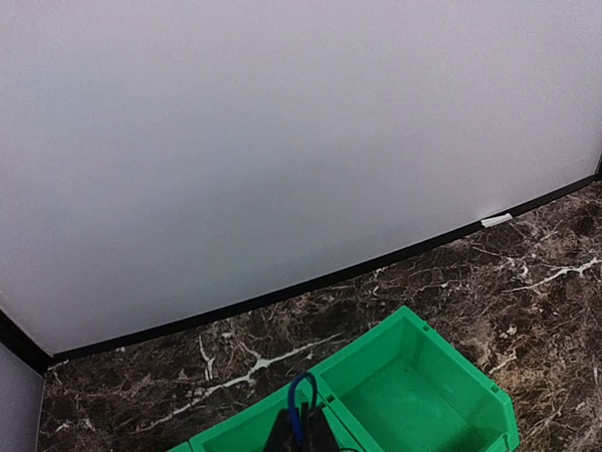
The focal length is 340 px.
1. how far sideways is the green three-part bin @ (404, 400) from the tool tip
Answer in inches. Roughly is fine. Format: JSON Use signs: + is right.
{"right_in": 4}
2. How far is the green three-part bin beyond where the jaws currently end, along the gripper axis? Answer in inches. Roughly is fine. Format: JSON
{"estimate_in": 6}
